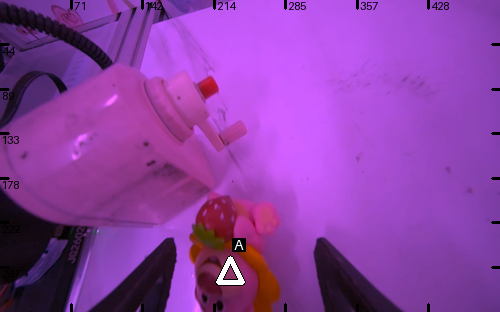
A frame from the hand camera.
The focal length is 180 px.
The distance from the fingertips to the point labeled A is 1.5 cm.
